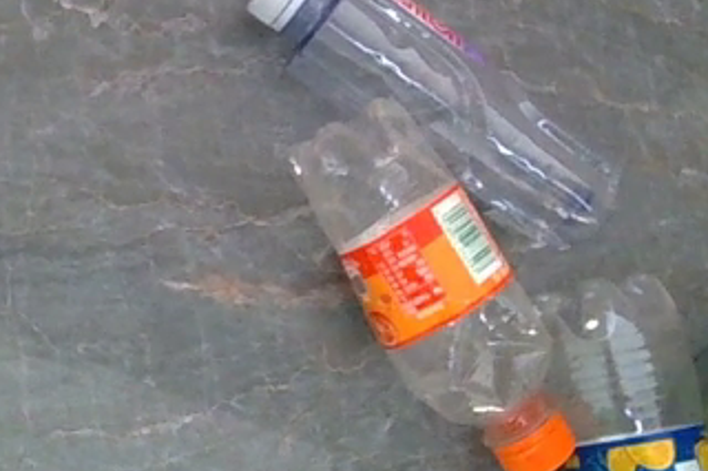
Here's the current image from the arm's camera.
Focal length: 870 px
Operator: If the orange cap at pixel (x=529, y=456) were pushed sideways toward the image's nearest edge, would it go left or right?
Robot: Right.
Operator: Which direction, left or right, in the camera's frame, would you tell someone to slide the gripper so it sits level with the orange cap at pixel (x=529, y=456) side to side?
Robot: Right.
